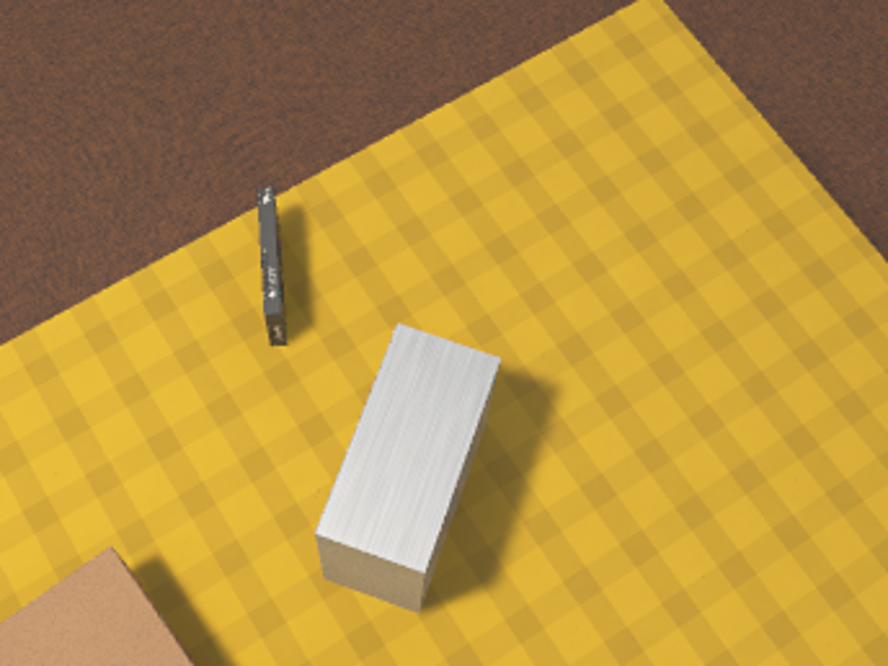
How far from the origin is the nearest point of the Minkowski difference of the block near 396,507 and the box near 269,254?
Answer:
Approximately 83 mm.
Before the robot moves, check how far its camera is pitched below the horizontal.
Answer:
Approximately 68°.
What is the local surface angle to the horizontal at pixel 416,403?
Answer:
Approximately 0°.
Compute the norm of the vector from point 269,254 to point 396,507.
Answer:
Approximately 220 mm.
